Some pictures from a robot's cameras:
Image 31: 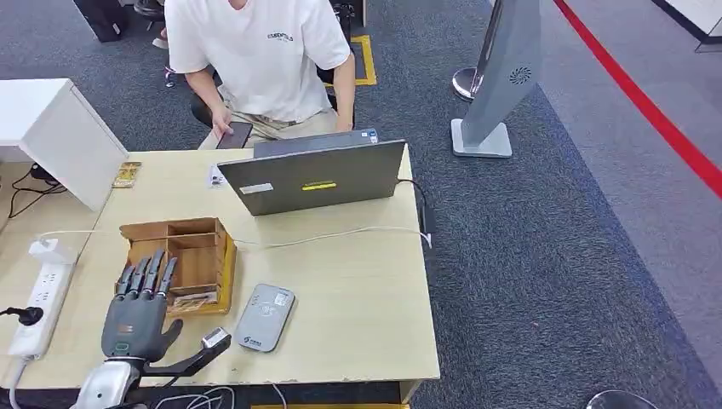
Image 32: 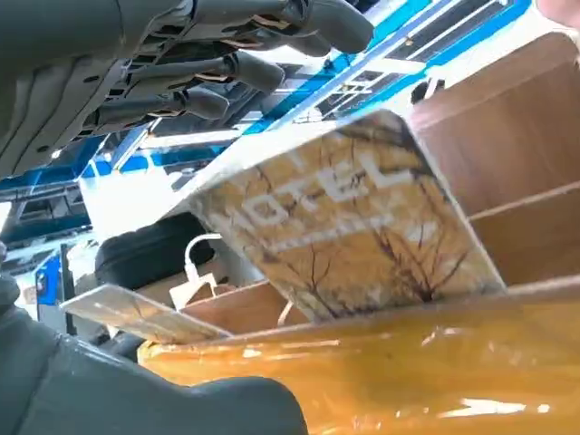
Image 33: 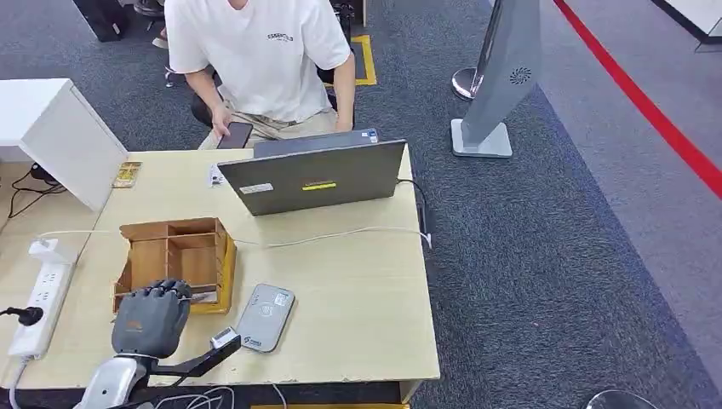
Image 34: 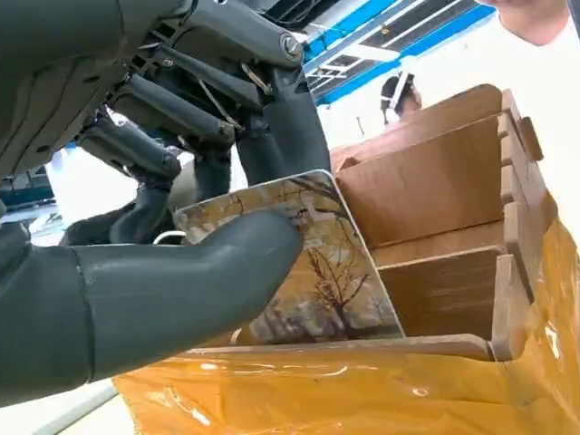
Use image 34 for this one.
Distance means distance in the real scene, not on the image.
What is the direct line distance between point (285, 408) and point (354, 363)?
About 1.5 in.
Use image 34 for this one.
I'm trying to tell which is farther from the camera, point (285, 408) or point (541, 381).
Point (285, 408), by depth.
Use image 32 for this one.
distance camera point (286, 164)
3.1 in from the camera.
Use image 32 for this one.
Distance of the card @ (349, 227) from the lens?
3.3 in.
